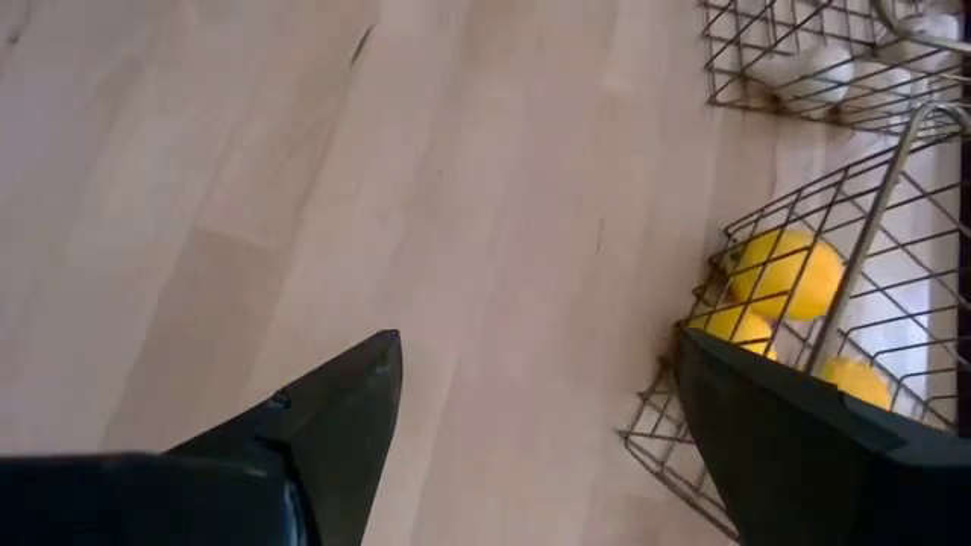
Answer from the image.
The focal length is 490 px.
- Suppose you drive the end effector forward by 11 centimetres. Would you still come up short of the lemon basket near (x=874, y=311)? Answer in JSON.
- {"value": true}
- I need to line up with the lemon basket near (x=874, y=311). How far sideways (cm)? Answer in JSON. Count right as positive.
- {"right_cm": 27.5}
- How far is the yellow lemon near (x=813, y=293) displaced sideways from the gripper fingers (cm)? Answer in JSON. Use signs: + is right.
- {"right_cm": 17.8}
